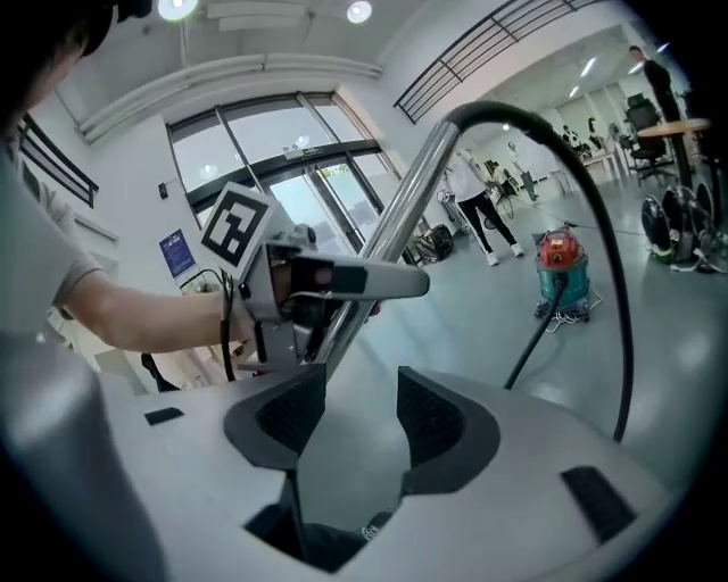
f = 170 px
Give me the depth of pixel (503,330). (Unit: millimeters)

912 millimeters

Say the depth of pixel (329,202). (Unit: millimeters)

2466 millimeters

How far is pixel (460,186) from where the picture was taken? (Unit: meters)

1.532 meters

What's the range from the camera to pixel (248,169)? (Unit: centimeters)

188.1 centimeters

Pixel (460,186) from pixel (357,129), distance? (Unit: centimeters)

292.4 centimeters

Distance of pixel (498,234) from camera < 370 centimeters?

Yes

